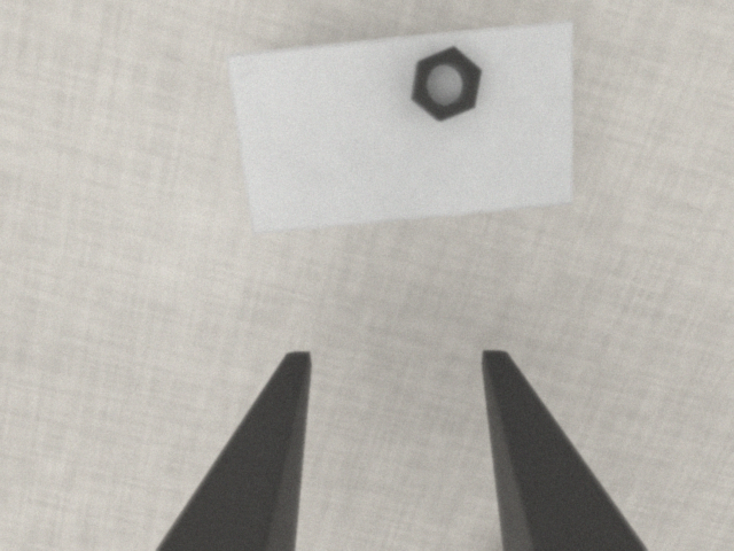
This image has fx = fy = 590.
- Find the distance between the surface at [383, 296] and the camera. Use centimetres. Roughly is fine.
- ~18 centimetres.
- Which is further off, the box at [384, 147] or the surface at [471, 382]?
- The surface at [471, 382].
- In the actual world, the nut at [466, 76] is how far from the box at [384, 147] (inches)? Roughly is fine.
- ~1 inch.
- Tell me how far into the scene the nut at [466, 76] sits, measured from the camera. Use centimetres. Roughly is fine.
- ~12 centimetres.
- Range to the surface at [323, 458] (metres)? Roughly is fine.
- ~0.19 metres.
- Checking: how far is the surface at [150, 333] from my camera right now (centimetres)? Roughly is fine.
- ~18 centimetres.
